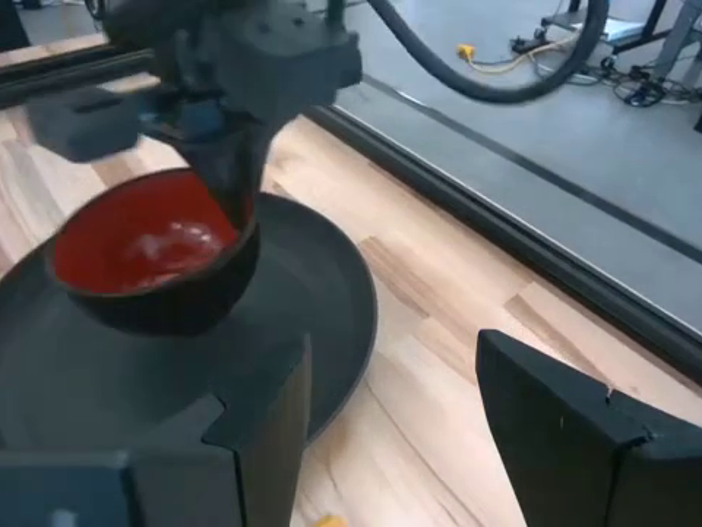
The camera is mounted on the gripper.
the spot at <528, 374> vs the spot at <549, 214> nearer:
The spot at <528, 374>.
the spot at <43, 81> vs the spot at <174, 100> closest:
The spot at <174, 100>.
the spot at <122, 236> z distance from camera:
302 millimetres.
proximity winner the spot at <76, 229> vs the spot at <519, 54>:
The spot at <76, 229>.
